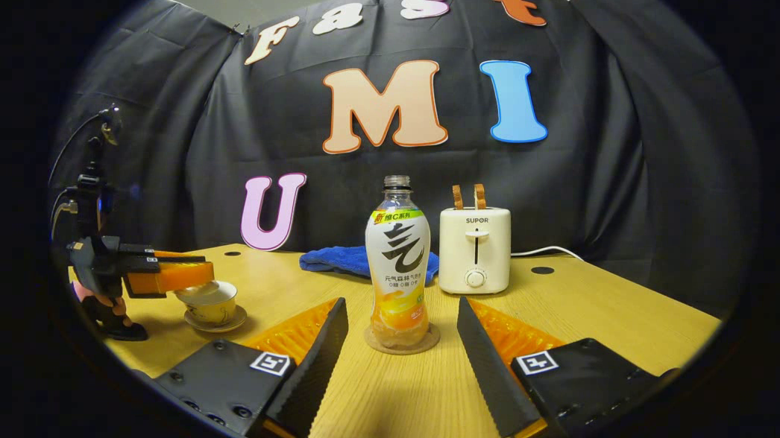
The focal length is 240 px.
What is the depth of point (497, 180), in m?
0.627
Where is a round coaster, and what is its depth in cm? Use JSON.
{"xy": [430, 340], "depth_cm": 24.9}
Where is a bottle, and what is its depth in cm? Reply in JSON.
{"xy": [397, 228], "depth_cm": 21.3}
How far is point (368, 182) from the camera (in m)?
0.708
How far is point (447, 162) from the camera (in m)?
0.655
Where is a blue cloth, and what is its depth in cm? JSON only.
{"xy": [341, 259], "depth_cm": 48.6}
